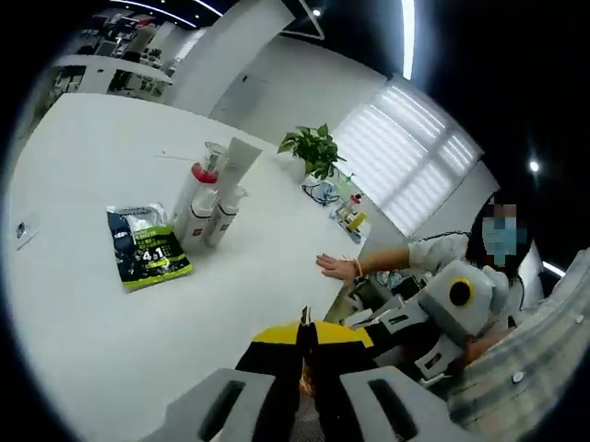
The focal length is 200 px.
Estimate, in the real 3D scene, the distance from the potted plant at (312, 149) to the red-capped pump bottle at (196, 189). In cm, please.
90.5 centimetres
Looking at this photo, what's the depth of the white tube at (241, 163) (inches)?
11.0 inches
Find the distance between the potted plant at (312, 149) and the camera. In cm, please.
101.9 centimetres
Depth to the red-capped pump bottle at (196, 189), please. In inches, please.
9.3 inches
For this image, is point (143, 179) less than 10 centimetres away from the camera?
no
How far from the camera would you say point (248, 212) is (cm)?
50.6 centimetres
